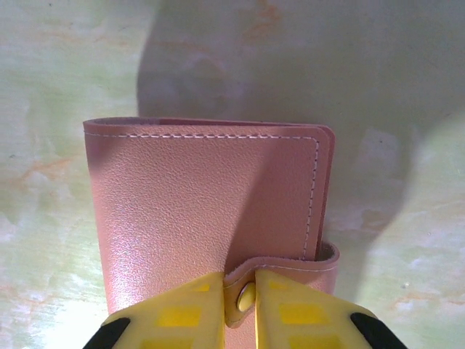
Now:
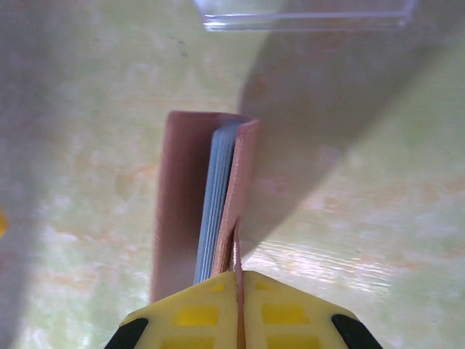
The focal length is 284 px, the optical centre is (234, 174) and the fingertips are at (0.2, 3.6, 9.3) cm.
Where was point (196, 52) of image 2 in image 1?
out of view
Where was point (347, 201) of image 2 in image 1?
[400, 216]
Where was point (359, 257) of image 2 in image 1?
[403, 294]
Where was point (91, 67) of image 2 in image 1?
out of view
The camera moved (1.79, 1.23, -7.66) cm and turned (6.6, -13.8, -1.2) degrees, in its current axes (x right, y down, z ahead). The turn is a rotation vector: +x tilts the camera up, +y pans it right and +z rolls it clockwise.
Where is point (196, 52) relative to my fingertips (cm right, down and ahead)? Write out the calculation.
Same point in image 1: out of view, so can't triangulate
Depth by eye ≈ 16.8 cm
Right of the camera = (x - centre x) · depth / focal length = (196 - 234) · 16.8 / 284 = -2.2 cm
Down from the camera = (y - centre y) · depth / focal length = (52 - 174) · 16.8 / 284 = -7.2 cm
Offset = (right, down, depth) - fingertips = (-2.2, -7.2, 16.8) - (0.2, 3.6, 9.3) = (-2.4, -10.8, 7.5) cm
Would the fingertips close on that exact spot? no
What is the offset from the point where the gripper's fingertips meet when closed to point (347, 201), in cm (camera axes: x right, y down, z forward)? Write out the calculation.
Same point in image 1: (400, 216)
Lens distortion: small
Corrected for the turn = (400, 216) rotated by (-6.6, 13.8, 1.2) degrees = (515, 268)
Disparity in x = 515 - 347 = 168 px
Pixels from centre = 515 - 234 = 281 px
Depth = (focal length · move right - pixels from centre · move ahead) / disparity = (284 · 1.79 - 281 · (-7.66)) / 168 = (508.36 - (-2152.46)) / 168 = 2660.82 / 168 = 15.8 cm
Right of the camera = (x - centre x) · depth / focal length = (347 - 234) · 15.8 / 284 = 6.3 cm
Down from the camera = (y - centre y) · depth / focal length = (201 - 174) · 15.8 / 284 = 1.5 cm
Offset = (right, down, depth) - fingertips = (6.3, 1.5, 15.8) - (0.2, 3.6, 9.3) = (6.1, -2.1, 6.5) cm
Would the fingertips close on that exact spot? no
